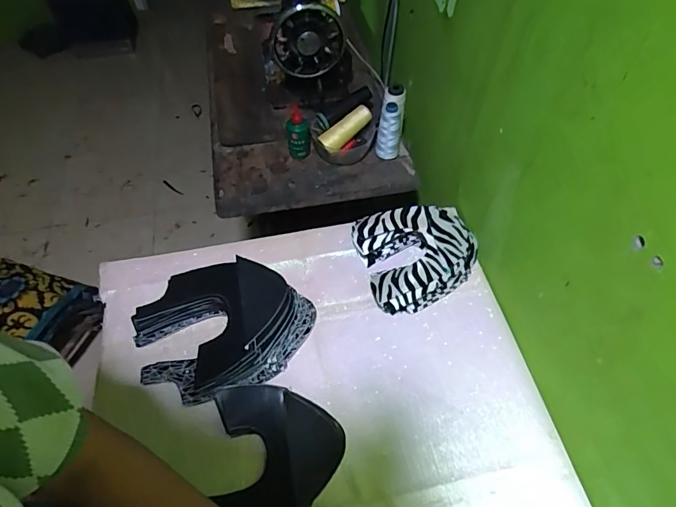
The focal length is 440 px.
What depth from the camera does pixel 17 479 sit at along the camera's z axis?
0.280 meters

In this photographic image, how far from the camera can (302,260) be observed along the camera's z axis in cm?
74.3

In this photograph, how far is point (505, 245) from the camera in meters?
0.669

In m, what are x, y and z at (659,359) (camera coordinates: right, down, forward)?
(0.287, 0.095, 0.401)

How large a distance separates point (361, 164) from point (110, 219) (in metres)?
1.307

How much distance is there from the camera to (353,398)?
0.621m

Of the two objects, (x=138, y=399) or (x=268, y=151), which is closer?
(x=138, y=399)

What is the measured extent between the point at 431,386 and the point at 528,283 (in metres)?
0.197

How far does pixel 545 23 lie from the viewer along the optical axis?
0.505 meters

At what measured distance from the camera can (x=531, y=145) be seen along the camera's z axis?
579 millimetres

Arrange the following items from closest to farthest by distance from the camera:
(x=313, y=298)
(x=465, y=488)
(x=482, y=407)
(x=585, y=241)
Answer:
(x=585, y=241) < (x=465, y=488) < (x=482, y=407) < (x=313, y=298)

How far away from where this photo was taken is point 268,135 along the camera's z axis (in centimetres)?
92.3

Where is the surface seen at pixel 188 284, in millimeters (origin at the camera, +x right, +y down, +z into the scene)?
(-232, 48, 685)

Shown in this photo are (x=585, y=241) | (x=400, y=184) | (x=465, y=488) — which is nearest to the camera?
(x=585, y=241)

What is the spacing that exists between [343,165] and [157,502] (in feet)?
2.157

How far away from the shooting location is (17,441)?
265 mm

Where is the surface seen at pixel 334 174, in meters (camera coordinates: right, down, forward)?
(-0.008, -0.156, 0.880)

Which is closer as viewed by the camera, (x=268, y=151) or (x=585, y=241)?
(x=585, y=241)

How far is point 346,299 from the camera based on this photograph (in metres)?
0.713

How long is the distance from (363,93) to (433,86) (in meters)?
0.137

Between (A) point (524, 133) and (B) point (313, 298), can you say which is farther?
(B) point (313, 298)

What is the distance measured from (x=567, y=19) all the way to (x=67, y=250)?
186.2 centimetres

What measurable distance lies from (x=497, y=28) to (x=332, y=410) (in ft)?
1.876
